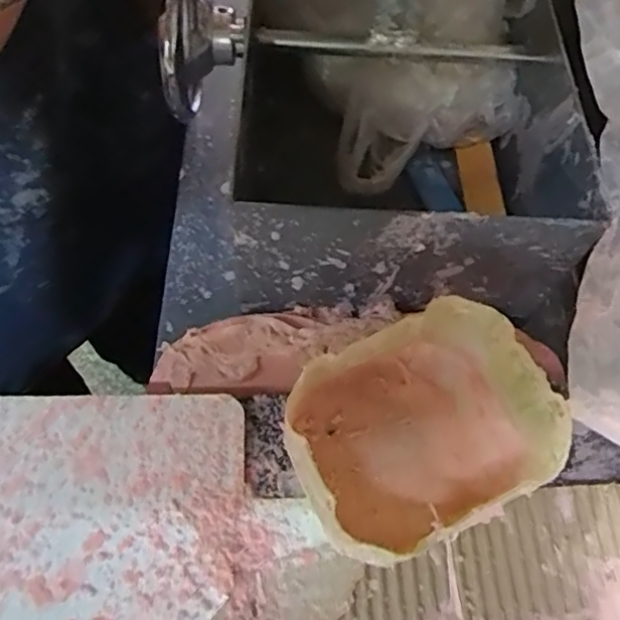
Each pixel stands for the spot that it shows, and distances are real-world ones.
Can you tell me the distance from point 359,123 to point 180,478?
22.9cm

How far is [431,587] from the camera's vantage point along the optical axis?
23.8cm

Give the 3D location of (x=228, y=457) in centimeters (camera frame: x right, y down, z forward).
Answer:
(-3.5, 6.3, 25.4)

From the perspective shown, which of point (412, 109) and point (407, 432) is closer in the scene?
point (407, 432)

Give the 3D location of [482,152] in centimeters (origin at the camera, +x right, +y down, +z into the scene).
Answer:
(11.4, -10.4, 39.4)

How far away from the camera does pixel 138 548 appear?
235 mm

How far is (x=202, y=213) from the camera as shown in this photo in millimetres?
371

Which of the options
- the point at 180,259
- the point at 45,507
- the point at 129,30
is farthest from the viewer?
the point at 129,30

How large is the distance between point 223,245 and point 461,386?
17.2 cm

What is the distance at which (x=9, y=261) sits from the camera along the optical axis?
20.35 inches

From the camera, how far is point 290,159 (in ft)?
1.326

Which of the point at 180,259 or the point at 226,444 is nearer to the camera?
the point at 226,444

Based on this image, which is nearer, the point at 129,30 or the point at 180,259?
the point at 180,259

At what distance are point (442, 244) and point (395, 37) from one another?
5.96 inches

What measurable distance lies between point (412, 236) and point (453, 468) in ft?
0.328

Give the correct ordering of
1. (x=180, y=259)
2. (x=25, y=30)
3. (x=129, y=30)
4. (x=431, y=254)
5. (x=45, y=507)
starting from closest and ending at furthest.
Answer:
1. (x=45, y=507)
2. (x=431, y=254)
3. (x=180, y=259)
4. (x=25, y=30)
5. (x=129, y=30)

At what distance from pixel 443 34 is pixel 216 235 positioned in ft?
0.582

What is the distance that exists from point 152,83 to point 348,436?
41.2 centimetres

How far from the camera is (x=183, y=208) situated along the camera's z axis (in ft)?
1.224

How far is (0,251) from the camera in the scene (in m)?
0.512

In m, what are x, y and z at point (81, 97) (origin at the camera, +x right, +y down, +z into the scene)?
(-0.198, -0.184, 0.515)

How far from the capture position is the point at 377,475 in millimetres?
238

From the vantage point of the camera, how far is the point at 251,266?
28.7 centimetres
